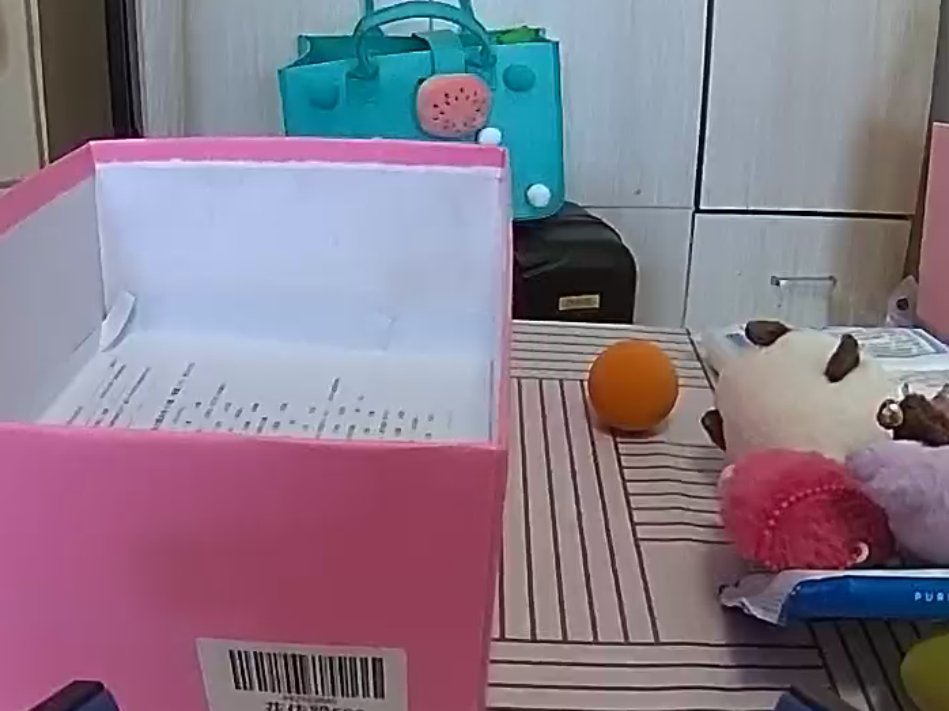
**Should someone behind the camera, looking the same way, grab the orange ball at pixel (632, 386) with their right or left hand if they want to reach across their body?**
Left.

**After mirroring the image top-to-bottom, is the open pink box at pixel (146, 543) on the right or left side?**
Left.

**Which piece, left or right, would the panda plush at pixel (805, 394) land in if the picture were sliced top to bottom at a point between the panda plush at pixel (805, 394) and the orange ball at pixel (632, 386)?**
Right.

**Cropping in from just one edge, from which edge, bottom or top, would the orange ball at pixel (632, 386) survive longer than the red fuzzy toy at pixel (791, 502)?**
Bottom.

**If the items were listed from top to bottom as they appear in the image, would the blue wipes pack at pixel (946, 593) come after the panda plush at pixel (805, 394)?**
Yes.

